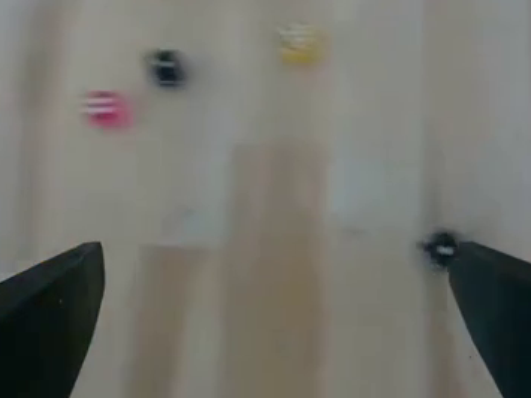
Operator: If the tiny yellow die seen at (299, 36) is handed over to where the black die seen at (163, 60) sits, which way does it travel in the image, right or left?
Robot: left
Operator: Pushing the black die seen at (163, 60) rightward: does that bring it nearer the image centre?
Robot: yes
